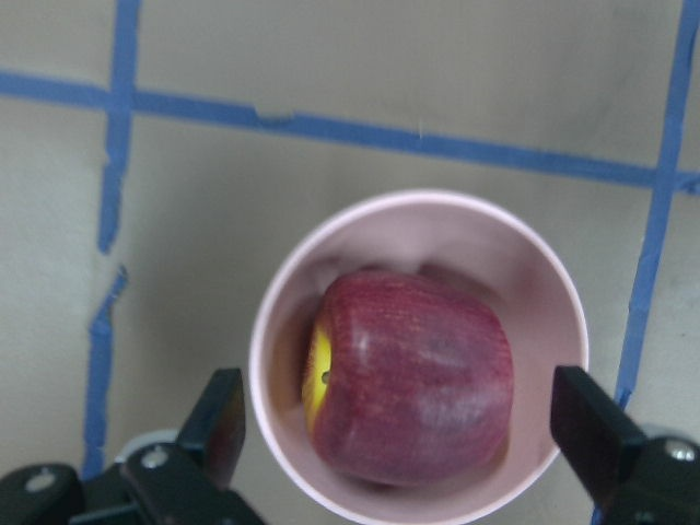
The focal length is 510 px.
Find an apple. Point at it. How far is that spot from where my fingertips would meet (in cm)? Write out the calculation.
Where the fingertips would meet: at (395, 384), depth ≈ 15.9 cm
Apple: at (407, 388), depth ≈ 16.5 cm
Ahead = object depth − fingertip depth = 16.5 − 15.9 = 0.6 cm
Right of the fingertips ≈ 0.4 cm
Down from the fingertips ≈ 0.3 cm
Straight-line distance = √(ahead² + right² + down²) = √(0.6² + 0.4² + 0.3²) = 0.8 cm
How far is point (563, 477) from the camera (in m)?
0.247
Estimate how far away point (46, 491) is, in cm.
9.0
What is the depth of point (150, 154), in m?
0.212
